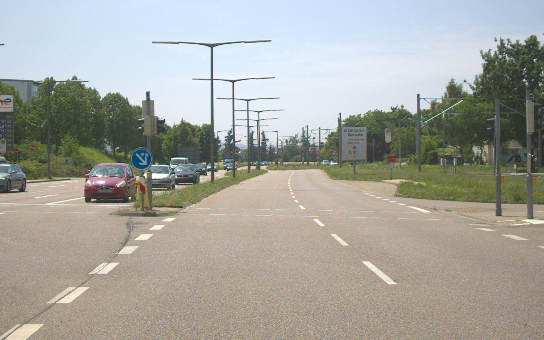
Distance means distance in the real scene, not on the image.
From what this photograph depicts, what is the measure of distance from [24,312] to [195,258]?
600cm

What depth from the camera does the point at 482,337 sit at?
353 inches

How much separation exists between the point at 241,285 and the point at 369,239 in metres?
7.96

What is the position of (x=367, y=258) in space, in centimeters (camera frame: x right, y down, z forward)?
(154, 141, 1622)

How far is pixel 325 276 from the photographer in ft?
44.4

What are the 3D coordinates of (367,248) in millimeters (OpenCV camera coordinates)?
(1711, 1395, 18058)

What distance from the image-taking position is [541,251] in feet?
58.5

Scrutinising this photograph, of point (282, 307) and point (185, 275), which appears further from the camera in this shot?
point (185, 275)

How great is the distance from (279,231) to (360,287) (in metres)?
9.79

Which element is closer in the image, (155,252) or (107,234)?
(155,252)

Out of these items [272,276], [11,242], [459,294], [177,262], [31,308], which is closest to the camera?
[31,308]

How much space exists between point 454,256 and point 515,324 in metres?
6.99

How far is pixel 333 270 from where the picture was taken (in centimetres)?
1439

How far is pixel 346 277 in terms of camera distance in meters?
13.5

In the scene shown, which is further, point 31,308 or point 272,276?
point 272,276

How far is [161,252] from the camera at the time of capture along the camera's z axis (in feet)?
56.1

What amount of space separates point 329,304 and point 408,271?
3.47m

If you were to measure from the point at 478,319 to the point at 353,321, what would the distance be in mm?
1248

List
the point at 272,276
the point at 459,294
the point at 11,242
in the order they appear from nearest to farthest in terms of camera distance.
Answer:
the point at 459,294, the point at 272,276, the point at 11,242

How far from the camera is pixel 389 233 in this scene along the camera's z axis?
21721mm

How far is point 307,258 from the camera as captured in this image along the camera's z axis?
16.2 m

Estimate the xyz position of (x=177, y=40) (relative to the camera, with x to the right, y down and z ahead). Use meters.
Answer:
(-5.84, -7.95, 62.40)

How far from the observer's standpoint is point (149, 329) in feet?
30.1
